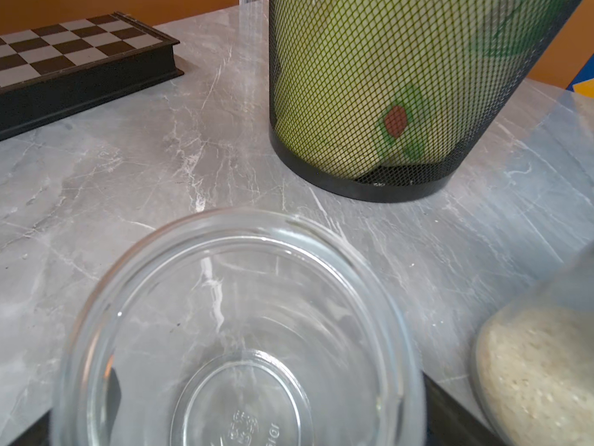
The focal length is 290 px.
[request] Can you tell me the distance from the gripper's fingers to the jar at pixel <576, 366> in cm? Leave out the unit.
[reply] 11.8
